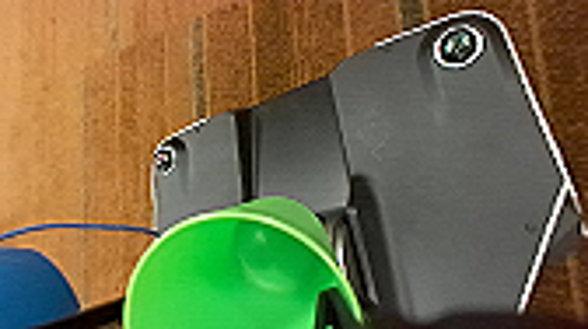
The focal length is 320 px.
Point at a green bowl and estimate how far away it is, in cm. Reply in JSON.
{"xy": [236, 271], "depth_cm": 18.1}
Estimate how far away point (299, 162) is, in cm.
53.0
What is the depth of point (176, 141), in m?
0.638
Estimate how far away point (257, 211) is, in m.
0.135
